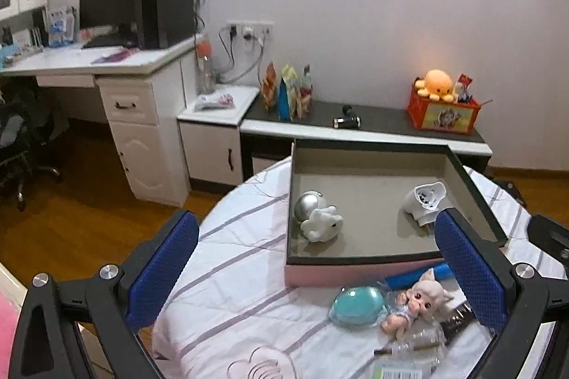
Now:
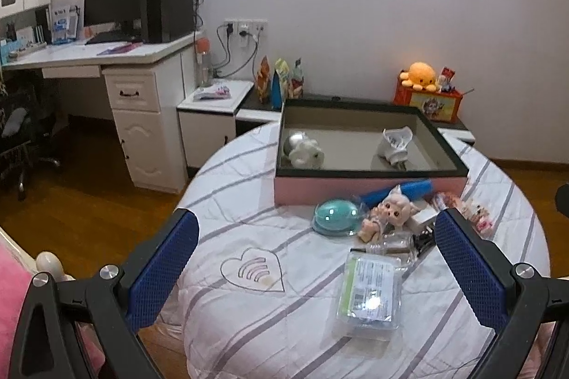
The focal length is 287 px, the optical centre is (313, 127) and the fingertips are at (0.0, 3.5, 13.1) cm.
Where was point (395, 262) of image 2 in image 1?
[424, 367]
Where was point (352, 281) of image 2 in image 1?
out of view
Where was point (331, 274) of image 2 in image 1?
[352, 377]
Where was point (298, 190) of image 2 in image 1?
[313, 276]
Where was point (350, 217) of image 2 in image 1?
[374, 310]
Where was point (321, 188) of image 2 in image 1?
[340, 275]
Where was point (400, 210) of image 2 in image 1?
[432, 301]
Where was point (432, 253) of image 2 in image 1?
[461, 340]
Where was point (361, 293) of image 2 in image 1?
out of view
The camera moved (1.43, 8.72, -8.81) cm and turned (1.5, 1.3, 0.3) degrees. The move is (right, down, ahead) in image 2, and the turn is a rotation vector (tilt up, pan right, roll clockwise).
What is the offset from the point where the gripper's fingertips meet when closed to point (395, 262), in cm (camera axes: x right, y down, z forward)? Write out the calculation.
Same point in image 1: (424, 367)
Lens distortion: too large to triangulate
Depth ≈ 26.2 cm
Right of the camera ≈ 8.4 cm
Down from the camera ≈ 13.8 cm
Offset = (right, down, depth) - fingertips = (8.4, 13.8, 26.2) - (0.0, 3.5, 13.1) = (8.4, 10.3, 13.1) cm
Is that point where the fingertips would close? no
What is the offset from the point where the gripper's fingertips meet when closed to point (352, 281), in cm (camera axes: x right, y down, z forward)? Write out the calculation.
Same point in image 1: out of view, so can't triangulate
Depth ≈ 24.0 cm
Right of the camera ≈ 3.7 cm
Down from the camera ≈ 14.5 cm
Offset = (right, down, depth) - fingertips = (3.7, 14.5, 24.0) - (0.0, 3.5, 13.1) = (3.7, 11.0, 10.9) cm
Is that point where the fingertips would close? no
